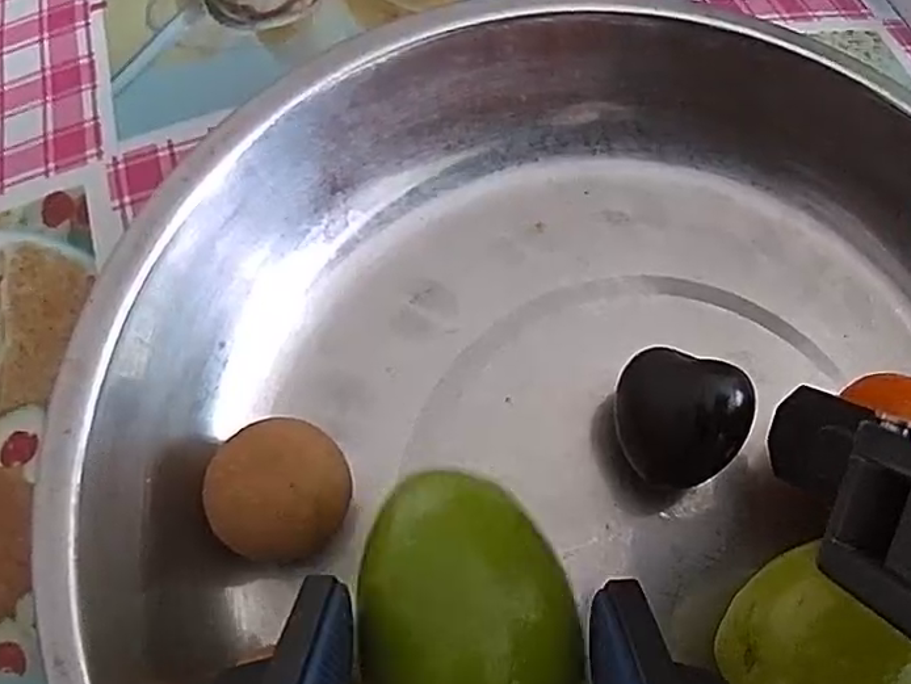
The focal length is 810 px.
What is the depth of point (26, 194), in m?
0.174
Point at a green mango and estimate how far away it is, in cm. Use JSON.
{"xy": [473, 655], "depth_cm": 11.2}
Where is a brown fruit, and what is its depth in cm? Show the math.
Pixel: (276, 490)
Edges: (202, 489), (351, 489)
Size in pixels = 351 − 202 = 149 px
Actual size ≈ 2.6 cm
Depth = focal length × actual size ÷ size in pixels = 810 × 2.6 ÷ 149 = 14.1 cm
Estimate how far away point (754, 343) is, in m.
0.176
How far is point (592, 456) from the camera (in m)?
0.163
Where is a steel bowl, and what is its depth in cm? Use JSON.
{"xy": [429, 247], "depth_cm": 17.6}
